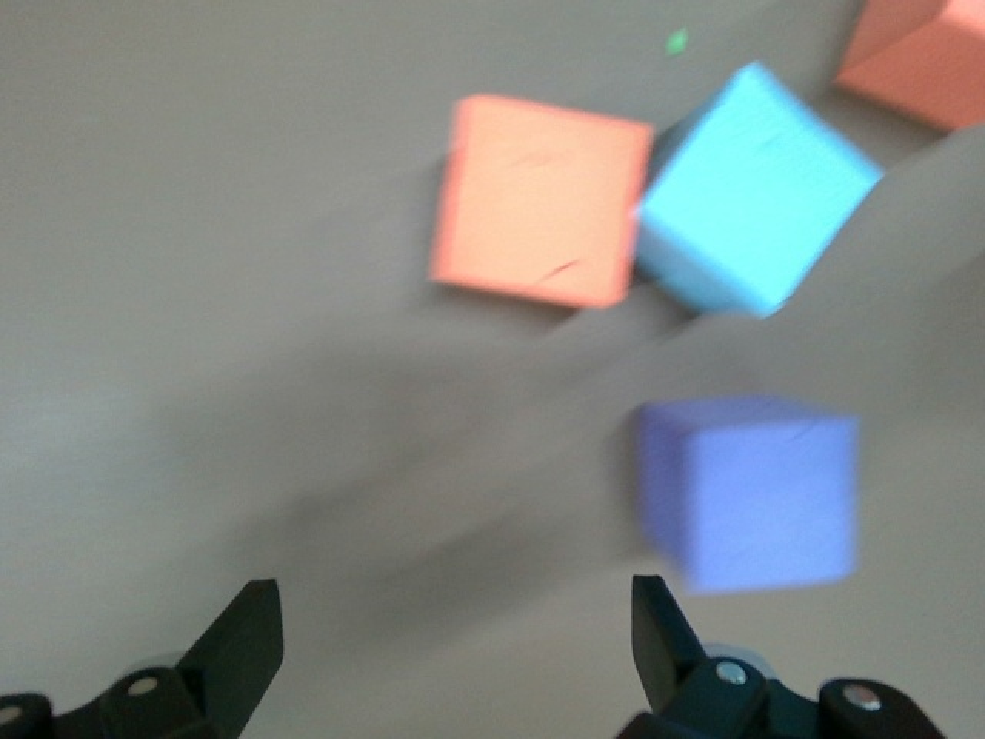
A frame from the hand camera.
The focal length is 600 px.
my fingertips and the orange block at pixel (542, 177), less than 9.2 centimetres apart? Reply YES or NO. NO.
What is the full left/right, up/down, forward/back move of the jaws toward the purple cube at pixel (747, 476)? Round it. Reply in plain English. Roughly 10 centimetres right, 2 centimetres up and 5 centimetres forward.
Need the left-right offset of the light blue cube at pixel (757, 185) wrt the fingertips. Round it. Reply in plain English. 10 centimetres right.
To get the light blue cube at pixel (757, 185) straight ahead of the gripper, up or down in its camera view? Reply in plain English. Up.
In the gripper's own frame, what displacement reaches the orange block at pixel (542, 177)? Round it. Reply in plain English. The hand-frame displacement from the fingertips to the orange block at pixel (542, 177) is 3 centimetres right, 12 centimetres up and 5 centimetres forward.
